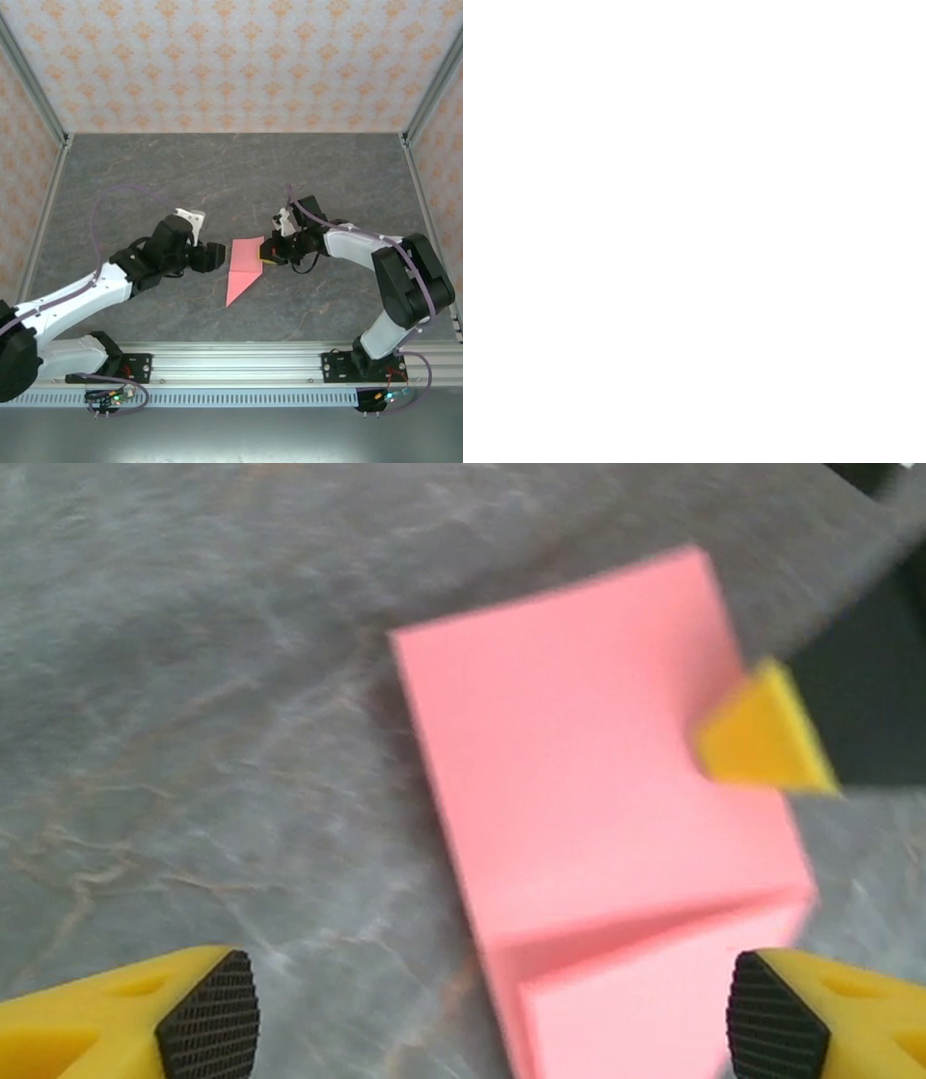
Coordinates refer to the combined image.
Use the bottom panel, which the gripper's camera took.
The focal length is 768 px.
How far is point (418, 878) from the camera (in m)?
0.227
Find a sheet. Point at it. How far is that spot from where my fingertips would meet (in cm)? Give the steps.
Where the fingertips would meet: pixel (492, 982), depth ≈ 9.4 cm
Sheet: pixel (589, 758), depth ≈ 22.0 cm
Ahead = object depth - fingertip depth = 22.0 - 9.4 = 12.6 cm
Right of the fingertips ≈ 3.0 cm
Down from the fingertips ≈ -1.8 cm
Straight-line distance = sqrt(ahead^2 + right^2 + down^2) = sqrt(12.6^2 + 3.0^2 + (-1.8)^2) = 13.1 cm
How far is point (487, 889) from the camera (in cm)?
21.5
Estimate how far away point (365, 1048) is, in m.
0.207
